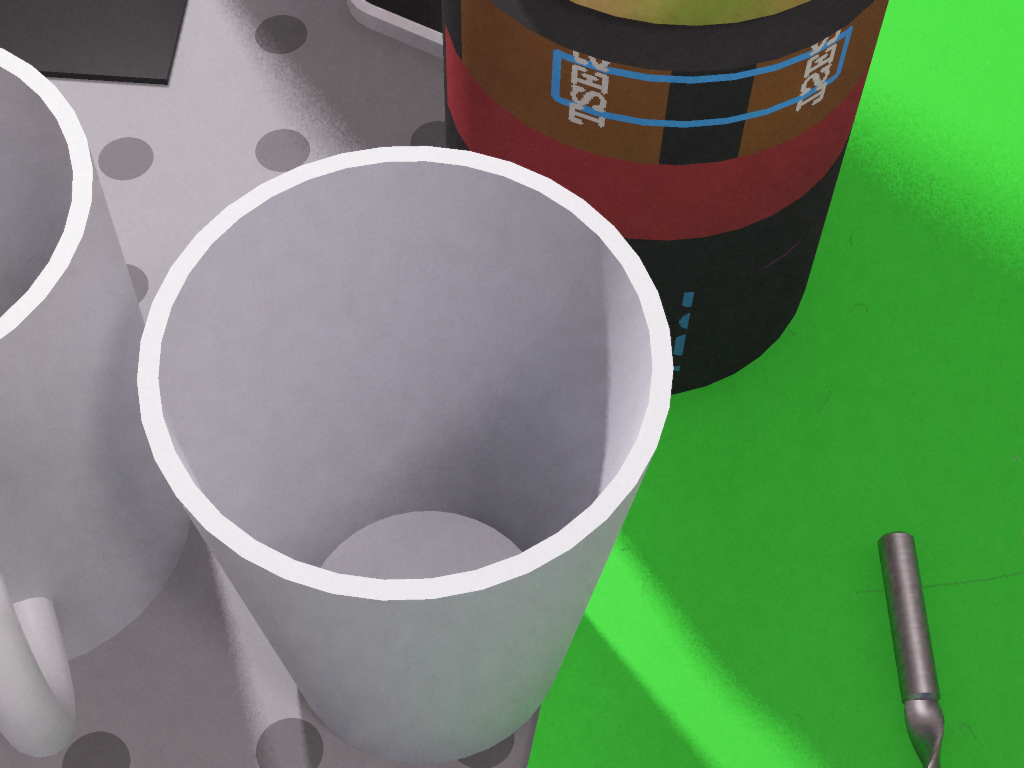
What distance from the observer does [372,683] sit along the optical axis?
26.6 cm

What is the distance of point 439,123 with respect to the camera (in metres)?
0.40

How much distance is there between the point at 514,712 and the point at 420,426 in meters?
0.06

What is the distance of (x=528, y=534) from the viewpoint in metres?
0.33

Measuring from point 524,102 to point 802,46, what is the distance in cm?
4.8

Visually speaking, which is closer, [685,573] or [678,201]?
[678,201]

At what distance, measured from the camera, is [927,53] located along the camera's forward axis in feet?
1.35

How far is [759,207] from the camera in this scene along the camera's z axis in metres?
0.30

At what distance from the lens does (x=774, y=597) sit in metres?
0.34

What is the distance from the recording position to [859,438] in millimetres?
355

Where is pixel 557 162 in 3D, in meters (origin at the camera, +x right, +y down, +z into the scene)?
(0.008, -0.039, 0.294)

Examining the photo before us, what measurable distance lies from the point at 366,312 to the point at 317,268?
16 mm

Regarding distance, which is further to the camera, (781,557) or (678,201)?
(781,557)

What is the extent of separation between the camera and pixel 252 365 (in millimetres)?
279

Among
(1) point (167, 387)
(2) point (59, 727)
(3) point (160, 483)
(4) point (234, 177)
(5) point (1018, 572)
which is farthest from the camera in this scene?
(4) point (234, 177)

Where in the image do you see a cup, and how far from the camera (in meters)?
[409, 429], 0.318 meters

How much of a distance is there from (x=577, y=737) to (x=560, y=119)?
11.8cm

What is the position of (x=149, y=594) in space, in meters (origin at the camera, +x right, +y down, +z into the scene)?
(-0.072, 0.042, 0.334)
